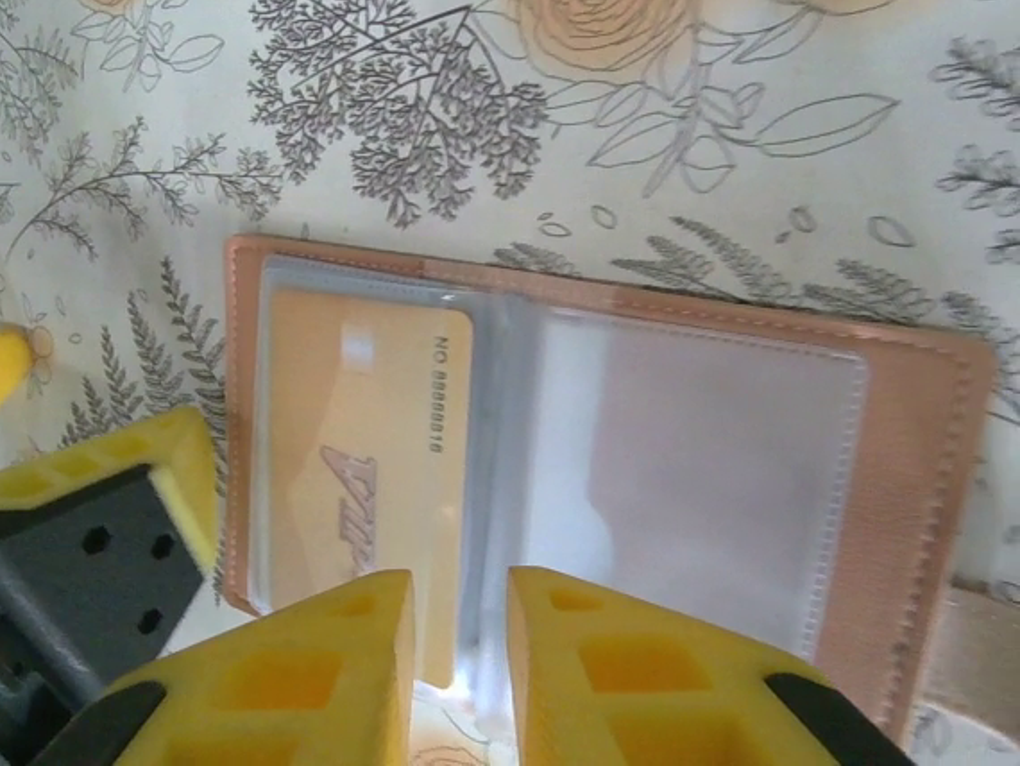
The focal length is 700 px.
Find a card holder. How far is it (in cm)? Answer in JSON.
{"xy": [747, 469], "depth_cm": 12.7}
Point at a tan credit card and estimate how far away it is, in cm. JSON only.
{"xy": [369, 376], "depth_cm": 15.9}
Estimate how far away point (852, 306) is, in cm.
11.6
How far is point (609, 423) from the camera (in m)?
0.139
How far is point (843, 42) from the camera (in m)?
0.112
